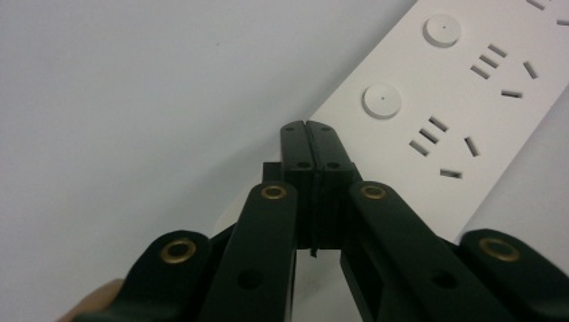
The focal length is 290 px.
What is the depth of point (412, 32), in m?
0.126
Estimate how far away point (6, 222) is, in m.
0.141
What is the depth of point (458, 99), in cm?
11.7
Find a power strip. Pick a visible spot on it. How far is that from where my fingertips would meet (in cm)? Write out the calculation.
Where the fingertips would meet: pixel (310, 166), depth ≈ 11.2 cm
Power strip: pixel (435, 110), depth ≈ 11.6 cm
Forward = object depth − fingertip depth = 11.6 − 11.2 = 0.4 cm
Right of the fingertips ≈ 5.0 cm
Down from the fingertips ≈ -2.2 cm
Distance = √(forward² + right² + down²) = √(0.4² + 5.0² + (-2.2)²) = 5.5 cm
